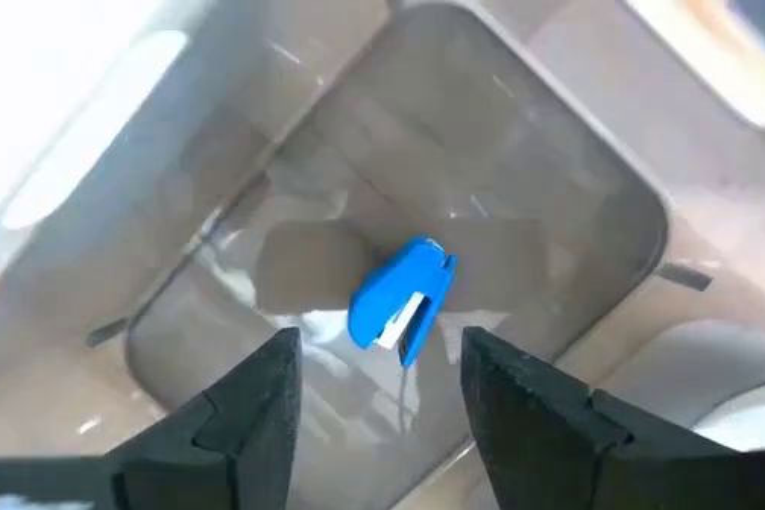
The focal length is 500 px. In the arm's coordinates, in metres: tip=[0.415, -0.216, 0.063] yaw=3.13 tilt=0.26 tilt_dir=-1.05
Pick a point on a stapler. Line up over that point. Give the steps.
Stapler: pixel (396, 302)
Going straight down, the gripper lands at: (398, 311)
Gap right in the image: about -0.001 m
Gap up in the image: about 0.003 m
Image right, in the arm's axes = (cos(yaw), sin(yaw)) = (cos(3.13), sin(3.13)) = (-1.000, 0.012)
Image up, in the arm's axes = (-sin(yaw), cos(yaw)) = (-0.012, -1.000)
Move = gap right * image right + gap up * image up = -0.001 * (-1.000, 0.012) + 0.003 * (-0.012, -1.000) = (0.001, -0.003) m
Target = tip + move = (0.415, -0.216) + (0.001, -0.003) = (0.416, -0.219) m
Length of the move = sqrt(0.001^2 + (-0.003)^2) = 0.003 m
Lined up before moving (within 0.02 m)? 0.003 < 0.02, so yes
